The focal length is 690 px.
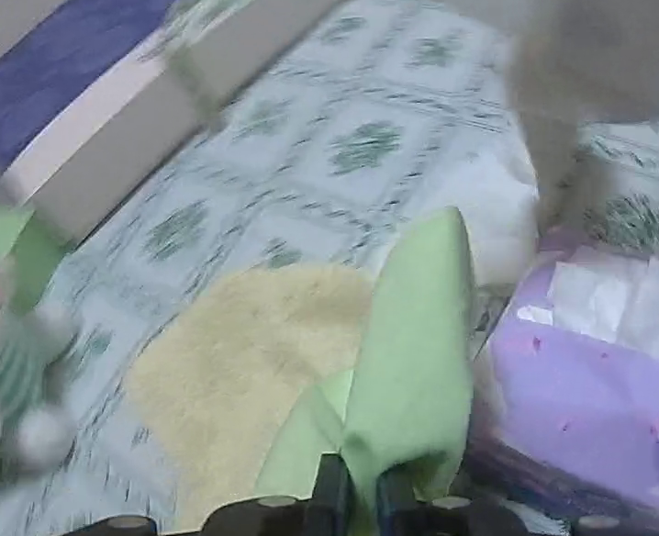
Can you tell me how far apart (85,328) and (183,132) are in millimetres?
158

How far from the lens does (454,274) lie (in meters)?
0.165

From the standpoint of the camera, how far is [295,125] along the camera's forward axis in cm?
45.8

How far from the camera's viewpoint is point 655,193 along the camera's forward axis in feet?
1.098

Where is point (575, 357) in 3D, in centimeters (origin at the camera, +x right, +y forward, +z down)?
(8.5, 22.4, 3.0)

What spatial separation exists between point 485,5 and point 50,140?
1.227 feet

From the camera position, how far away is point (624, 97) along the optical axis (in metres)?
0.193

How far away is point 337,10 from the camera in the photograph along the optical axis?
522mm

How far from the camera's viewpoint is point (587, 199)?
1.140ft

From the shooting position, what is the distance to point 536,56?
0.186m

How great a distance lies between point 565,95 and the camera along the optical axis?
0.647 feet

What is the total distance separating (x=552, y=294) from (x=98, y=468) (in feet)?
0.853

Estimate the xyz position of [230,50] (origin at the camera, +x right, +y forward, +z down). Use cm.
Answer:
(-7.3, 48.3, -16.0)

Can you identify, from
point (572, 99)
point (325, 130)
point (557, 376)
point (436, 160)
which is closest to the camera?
point (572, 99)

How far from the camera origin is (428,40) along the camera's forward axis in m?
0.464

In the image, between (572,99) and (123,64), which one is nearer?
(572,99)

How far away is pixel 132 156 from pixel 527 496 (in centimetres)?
34.8

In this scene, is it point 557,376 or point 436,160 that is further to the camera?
point 436,160

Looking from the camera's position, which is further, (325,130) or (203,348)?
(325,130)

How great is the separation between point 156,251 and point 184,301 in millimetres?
53

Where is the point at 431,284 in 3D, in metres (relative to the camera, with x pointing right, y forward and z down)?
(0.024, 0.163, 0.004)

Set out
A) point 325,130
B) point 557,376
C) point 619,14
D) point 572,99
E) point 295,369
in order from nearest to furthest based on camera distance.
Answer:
point 619,14
point 572,99
point 557,376
point 295,369
point 325,130

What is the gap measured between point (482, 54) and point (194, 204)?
0.711ft
